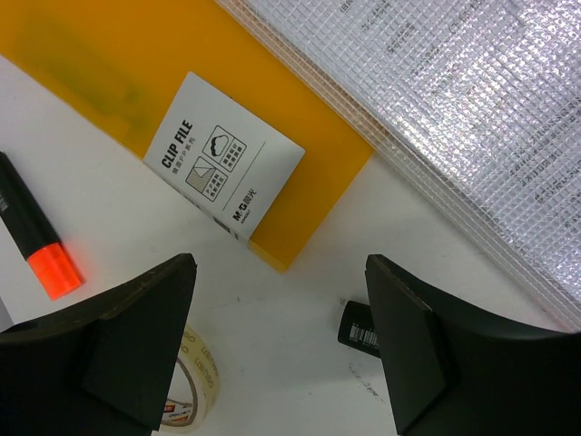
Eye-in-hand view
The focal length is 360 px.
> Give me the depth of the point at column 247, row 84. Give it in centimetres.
It's about 16.6 cm away.
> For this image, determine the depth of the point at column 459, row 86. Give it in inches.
5.6 in or so.
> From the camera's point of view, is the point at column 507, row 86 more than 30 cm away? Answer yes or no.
No
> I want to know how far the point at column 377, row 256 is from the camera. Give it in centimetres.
Close to 13.9 cm.
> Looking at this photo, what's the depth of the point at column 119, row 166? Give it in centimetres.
Roughly 20.8 cm from the viewpoint.
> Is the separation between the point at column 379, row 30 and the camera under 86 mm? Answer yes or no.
No
